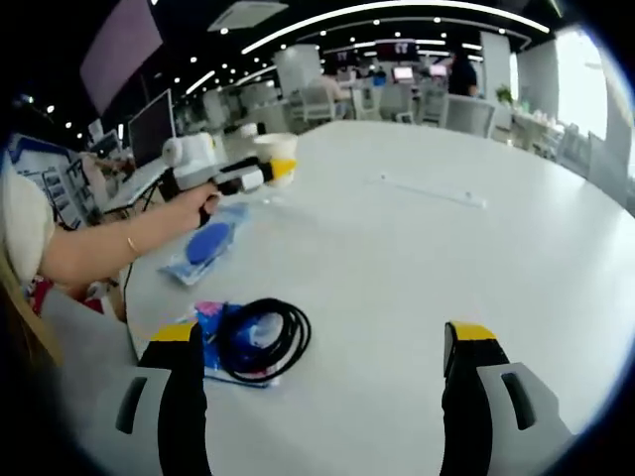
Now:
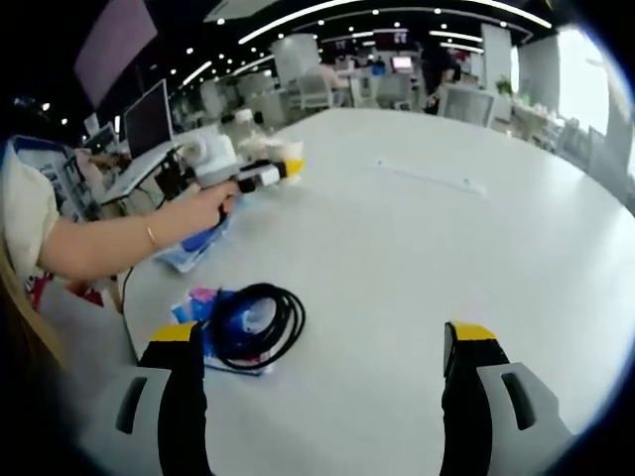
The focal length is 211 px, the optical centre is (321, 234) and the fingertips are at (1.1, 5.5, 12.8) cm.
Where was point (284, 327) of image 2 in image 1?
[291, 342]
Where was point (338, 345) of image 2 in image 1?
[343, 359]
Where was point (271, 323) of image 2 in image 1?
[278, 338]
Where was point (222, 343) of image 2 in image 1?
[229, 356]
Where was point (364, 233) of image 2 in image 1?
[367, 248]
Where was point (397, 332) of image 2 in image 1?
[399, 344]
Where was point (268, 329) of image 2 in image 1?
[275, 344]
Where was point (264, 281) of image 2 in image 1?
[270, 296]
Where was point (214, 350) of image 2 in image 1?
[221, 362]
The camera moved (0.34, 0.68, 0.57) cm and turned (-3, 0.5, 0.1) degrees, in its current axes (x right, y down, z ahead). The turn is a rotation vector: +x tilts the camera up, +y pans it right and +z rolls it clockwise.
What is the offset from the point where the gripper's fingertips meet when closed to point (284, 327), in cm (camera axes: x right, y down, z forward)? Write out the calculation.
In image 1: (291, 342)
Lens distortion: small
Corrected for the turn = (291, 342) rotated by (3, -0.5, -0.1) degrees = (290, 329)
Shift in x = 290 − 284 = 6 px, too small to triangulate
Estimated depth ≈ 17.6 cm
Right of the camera ≈ -3.3 cm
Down from the camera ≈ 8.5 cm
Offset = (right, down, depth) − fingertips = (-3.3, 8.5, 17.6) − (1.1, 5.5, 12.8) = (-4.4, 3.0, 4.8) cm
If I closed now, would that point be between the fingertips? no
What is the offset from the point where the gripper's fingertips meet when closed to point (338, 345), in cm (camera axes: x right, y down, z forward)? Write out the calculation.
In image 1: (343, 359)
Lens distortion: too large to triangulate
Estimated depth ≈ 18.7 cm
Right of the camera ≈ 1.7 cm
Down from the camera ≈ 11.0 cm
Offset = (right, down, depth) − fingertips = (1.7, 11.0, 18.7) − (1.1, 5.5, 12.8) = (0.6, 5.5, 5.9) cm
If I closed now, would that point be between the fingertips? no
